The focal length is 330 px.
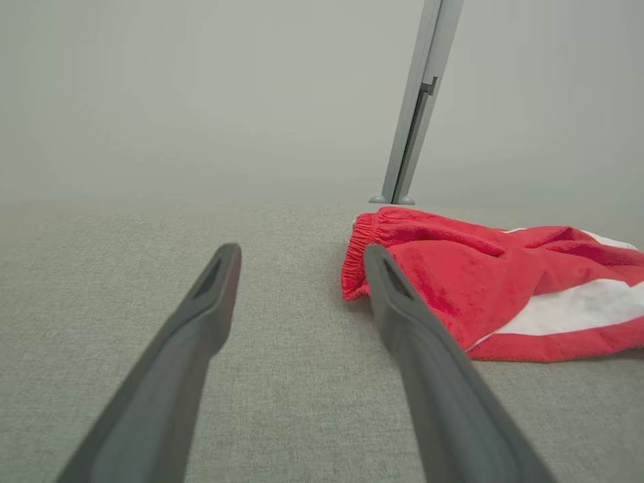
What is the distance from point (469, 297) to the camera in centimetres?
24.2

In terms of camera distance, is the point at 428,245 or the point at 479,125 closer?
the point at 428,245

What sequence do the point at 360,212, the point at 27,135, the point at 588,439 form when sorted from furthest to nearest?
the point at 27,135 > the point at 360,212 > the point at 588,439

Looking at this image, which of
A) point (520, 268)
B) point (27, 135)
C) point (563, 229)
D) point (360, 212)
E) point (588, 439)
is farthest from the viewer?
point (27, 135)

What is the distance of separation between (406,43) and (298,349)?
0.600 meters

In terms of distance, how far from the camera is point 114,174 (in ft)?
2.262

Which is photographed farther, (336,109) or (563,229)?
(336,109)

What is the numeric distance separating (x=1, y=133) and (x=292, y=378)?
0.814 m

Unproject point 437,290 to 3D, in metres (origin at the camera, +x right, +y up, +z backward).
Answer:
(0.085, -0.036, -0.244)

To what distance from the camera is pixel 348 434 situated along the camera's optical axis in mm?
192

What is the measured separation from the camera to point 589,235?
12.80 inches

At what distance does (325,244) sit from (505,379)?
0.638 feet

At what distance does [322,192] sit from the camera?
753 millimetres

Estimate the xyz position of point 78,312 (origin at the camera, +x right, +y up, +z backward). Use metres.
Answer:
(-0.186, -0.054, -0.243)

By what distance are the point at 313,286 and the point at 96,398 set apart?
170mm

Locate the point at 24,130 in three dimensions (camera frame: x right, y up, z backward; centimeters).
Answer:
(-60.4, 22.5, -62.1)

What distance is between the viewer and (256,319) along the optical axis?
0.828 feet

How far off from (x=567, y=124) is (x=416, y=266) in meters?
0.709

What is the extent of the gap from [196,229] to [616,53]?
857 millimetres

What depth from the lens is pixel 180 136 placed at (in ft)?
2.156

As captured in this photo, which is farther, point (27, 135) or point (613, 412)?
point (27, 135)

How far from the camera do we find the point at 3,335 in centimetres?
22.0

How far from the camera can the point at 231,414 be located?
0.634 feet
